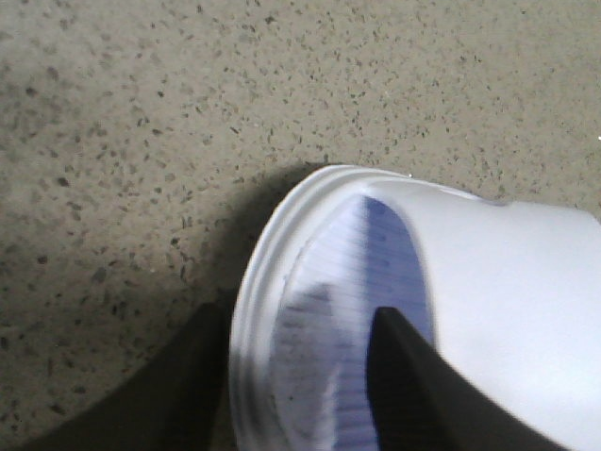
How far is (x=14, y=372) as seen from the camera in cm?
10.6

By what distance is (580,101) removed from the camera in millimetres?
297

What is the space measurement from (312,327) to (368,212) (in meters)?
0.038

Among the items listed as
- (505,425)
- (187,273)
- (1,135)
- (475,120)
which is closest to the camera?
(505,425)

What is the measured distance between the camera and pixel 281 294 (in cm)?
11.3

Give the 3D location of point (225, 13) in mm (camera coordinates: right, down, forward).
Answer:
(-25, -69, 151)

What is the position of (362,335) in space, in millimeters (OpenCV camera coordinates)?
(17, 31, 132)

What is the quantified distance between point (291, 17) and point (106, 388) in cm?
13.3

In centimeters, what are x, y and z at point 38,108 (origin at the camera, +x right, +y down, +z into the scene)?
(-6.5, -2.9, 11.5)

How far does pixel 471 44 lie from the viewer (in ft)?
0.765

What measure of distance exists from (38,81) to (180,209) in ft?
0.156

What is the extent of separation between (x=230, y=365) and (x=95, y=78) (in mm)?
83

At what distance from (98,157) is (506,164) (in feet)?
0.636

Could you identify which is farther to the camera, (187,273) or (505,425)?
(187,273)

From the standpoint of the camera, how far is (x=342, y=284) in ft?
0.429

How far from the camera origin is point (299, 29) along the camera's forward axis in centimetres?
16.9

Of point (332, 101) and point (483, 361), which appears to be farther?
point (332, 101)

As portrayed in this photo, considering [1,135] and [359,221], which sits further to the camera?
[359,221]

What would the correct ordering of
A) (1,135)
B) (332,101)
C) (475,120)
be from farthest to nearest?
1. (475,120)
2. (332,101)
3. (1,135)

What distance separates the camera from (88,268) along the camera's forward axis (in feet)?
0.384

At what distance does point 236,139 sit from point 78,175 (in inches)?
1.88

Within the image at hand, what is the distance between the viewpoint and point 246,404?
0.107m

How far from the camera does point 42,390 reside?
0.356ft
